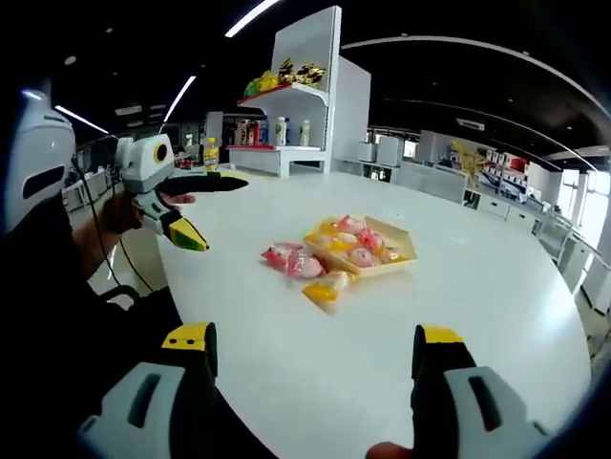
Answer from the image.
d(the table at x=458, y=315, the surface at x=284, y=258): 28.2 centimetres
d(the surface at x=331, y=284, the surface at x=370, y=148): 268.5 centimetres
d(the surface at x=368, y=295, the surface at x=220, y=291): 20.6 centimetres
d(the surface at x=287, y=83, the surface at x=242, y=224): 87.4 centimetres
